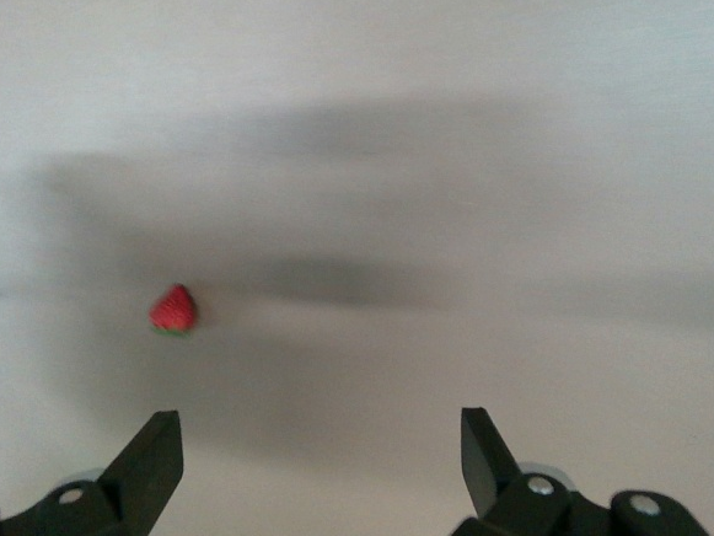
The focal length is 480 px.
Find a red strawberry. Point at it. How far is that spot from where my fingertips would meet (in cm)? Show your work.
Where the fingertips would meet: at (322, 416), depth ≈ 16.4 cm
Red strawberry: at (173, 314), depth ≈ 36.8 cm
Forward = object depth − fingertip depth = 36.8 − 16.4 = 20.4 cm
Right of the fingertips ≈ -12.9 cm
Down from the fingertips ≈ -0.4 cm
Straight-line distance = √(forward² + right² + down²) = √(20.4² + (-12.9)² + (-0.4)²) = 24.1 cm
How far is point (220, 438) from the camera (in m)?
0.407
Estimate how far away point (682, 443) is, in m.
0.285
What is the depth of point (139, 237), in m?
0.370
